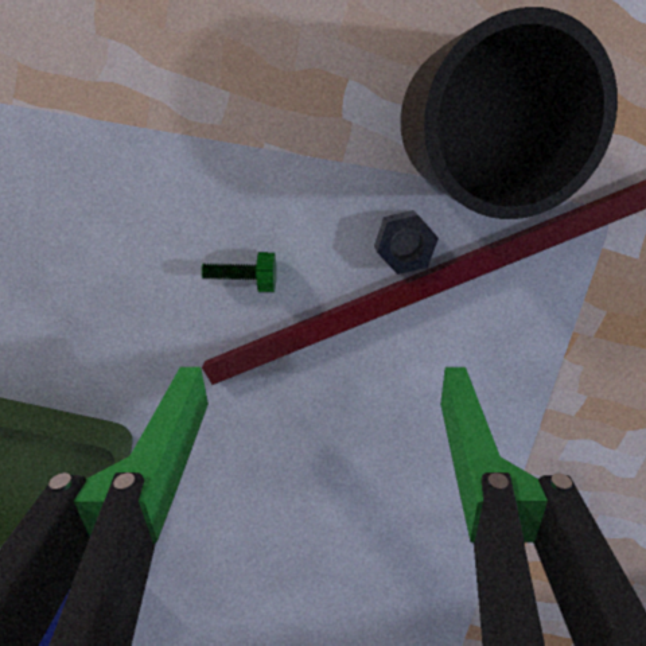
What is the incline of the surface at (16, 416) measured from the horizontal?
approx. 90 degrees

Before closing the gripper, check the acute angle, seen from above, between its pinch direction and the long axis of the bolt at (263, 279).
approx. 2 degrees

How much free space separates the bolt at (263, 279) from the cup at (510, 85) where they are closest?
approx. 5.6 centimetres

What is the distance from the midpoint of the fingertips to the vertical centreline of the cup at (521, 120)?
approx. 9.7 centimetres

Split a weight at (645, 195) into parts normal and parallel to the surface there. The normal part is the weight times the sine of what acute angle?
approx. 89 degrees

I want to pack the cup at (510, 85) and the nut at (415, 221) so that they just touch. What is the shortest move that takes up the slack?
approx. 1.1 centimetres

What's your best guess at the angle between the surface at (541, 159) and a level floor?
approx. 89 degrees

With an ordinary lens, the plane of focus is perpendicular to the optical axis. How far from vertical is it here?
approx. 68 degrees

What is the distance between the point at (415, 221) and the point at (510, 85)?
approx. 5.2 centimetres

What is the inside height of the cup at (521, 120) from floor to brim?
approx. 3.8 centimetres

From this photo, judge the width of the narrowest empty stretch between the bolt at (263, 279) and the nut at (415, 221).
approx. 3.6 centimetres

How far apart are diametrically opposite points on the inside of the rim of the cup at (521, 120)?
approx. 4.4 centimetres

